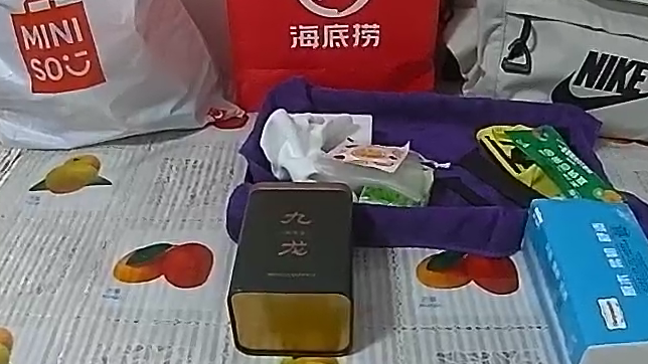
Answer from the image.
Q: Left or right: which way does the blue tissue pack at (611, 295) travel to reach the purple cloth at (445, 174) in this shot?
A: left
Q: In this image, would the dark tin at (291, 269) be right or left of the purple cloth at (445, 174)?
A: left
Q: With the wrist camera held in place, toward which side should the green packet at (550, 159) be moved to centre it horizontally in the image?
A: left
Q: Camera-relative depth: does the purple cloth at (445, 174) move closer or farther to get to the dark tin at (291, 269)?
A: closer
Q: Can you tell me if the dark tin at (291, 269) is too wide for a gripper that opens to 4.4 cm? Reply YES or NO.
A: YES
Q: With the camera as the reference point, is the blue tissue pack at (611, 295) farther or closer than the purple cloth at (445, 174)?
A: closer
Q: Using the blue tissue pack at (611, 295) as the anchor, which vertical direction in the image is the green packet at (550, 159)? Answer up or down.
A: up
